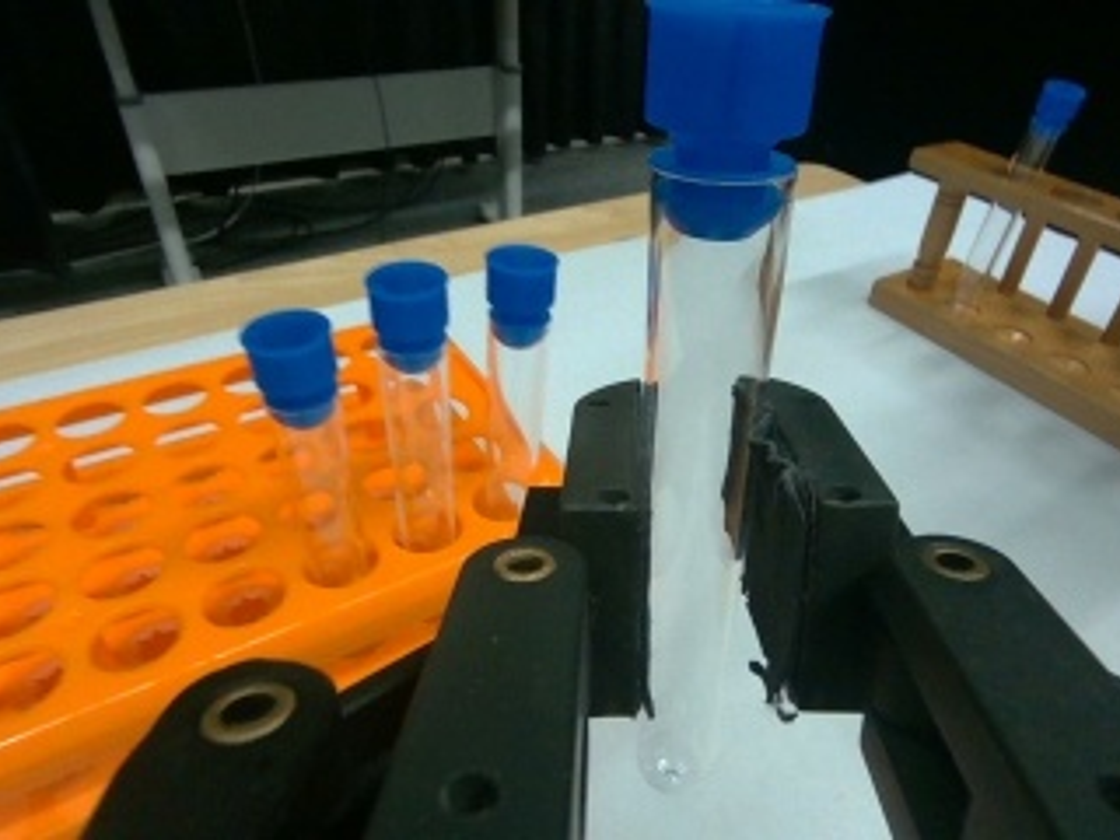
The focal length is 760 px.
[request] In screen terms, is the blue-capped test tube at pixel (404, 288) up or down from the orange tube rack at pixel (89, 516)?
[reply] up
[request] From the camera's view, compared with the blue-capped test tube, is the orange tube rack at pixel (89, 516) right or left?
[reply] left
